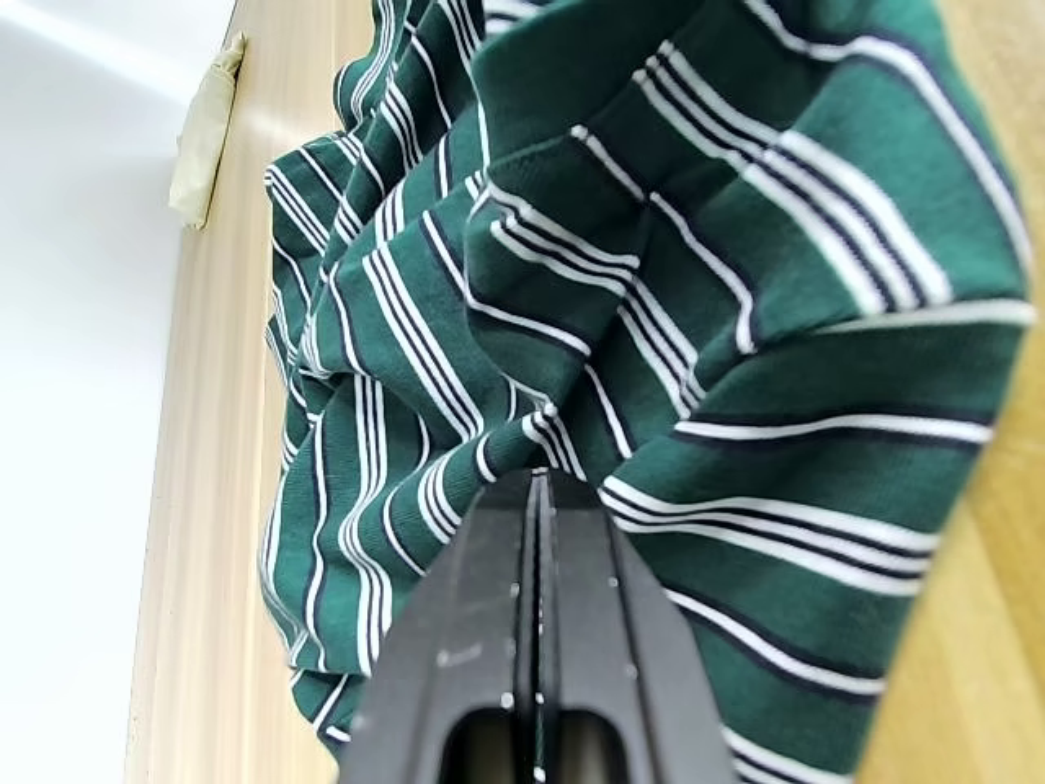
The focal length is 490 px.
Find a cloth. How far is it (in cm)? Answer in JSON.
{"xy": [201, 142], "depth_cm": 56.4}
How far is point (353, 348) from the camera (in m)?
0.141
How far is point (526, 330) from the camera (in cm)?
10.6
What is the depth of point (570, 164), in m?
0.091
